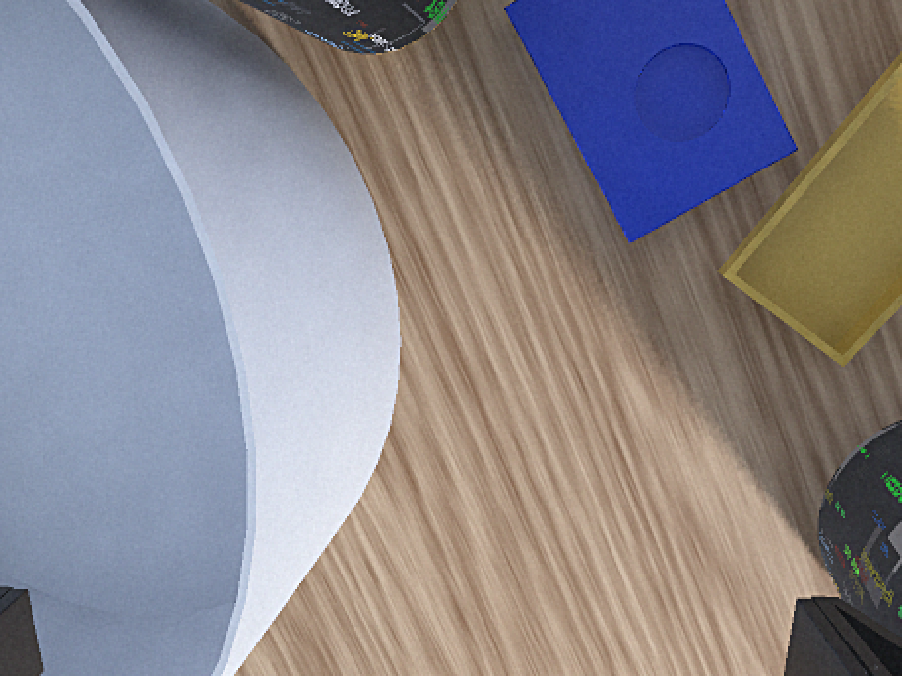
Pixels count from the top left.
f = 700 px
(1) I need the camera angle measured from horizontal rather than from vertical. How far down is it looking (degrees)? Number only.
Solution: 72
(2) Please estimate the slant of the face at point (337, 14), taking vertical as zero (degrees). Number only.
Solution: 0
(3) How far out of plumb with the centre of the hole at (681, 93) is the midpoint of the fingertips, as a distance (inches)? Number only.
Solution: 4
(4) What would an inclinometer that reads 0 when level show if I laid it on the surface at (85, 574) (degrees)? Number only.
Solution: 0
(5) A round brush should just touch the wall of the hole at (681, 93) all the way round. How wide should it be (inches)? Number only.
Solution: 1
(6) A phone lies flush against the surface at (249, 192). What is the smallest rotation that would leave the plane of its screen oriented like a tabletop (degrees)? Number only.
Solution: 87
